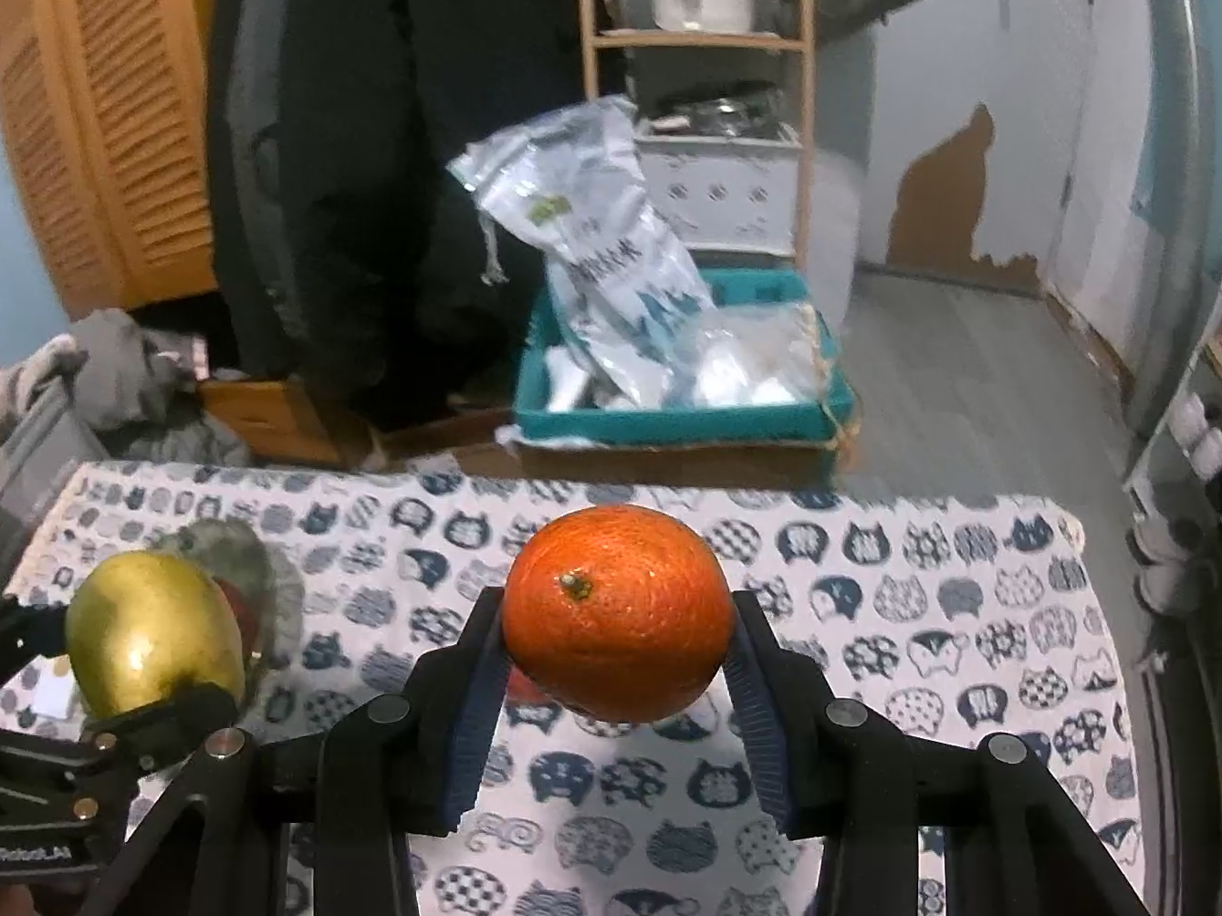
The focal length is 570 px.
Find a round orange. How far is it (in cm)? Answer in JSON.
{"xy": [617, 605], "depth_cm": 9.3}
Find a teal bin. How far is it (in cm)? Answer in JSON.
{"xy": [733, 287], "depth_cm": 72.8}
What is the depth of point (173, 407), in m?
0.86
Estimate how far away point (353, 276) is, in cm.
59.5
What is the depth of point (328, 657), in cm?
34.5
